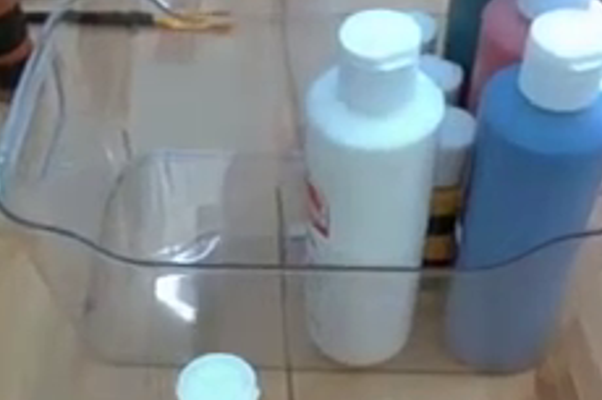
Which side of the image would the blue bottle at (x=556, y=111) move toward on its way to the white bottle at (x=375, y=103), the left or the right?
left
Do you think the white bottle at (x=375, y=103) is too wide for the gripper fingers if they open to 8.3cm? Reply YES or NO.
NO
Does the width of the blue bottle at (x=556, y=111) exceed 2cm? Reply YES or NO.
YES
